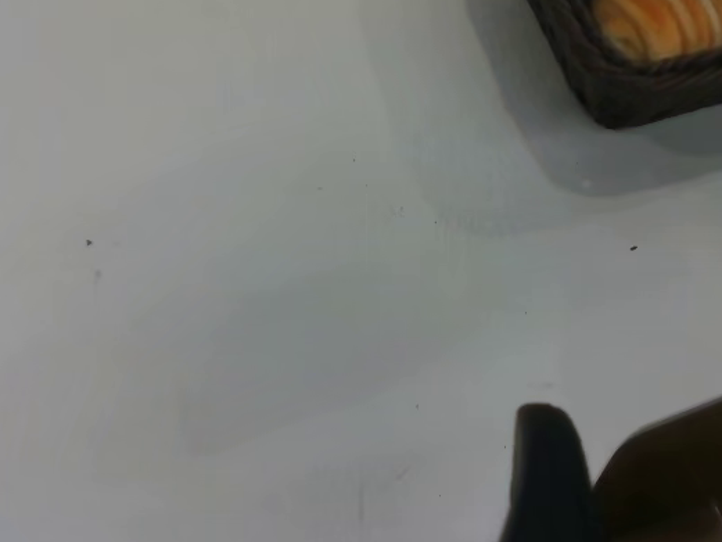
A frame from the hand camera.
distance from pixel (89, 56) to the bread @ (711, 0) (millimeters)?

approximately 356 mm

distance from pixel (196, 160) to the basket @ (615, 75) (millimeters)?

approximately 241 mm

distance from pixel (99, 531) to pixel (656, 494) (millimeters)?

approximately 268 mm

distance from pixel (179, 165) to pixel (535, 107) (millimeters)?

approximately 208 mm

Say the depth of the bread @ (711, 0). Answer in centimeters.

approximately 39.2 cm

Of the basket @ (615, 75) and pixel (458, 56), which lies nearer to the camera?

the basket @ (615, 75)

